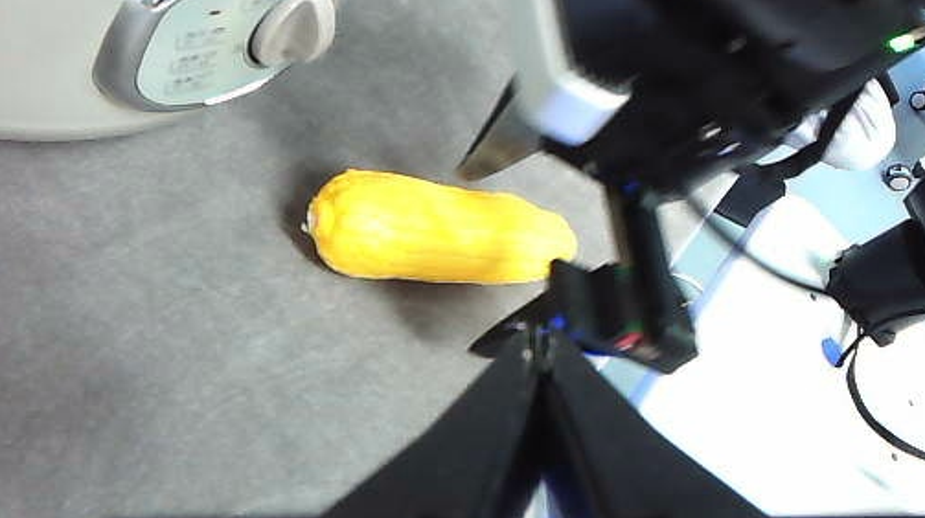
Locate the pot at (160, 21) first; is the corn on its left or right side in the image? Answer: right
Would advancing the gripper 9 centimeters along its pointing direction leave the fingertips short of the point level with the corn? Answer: yes
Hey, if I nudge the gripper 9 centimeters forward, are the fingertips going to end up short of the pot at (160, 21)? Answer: yes
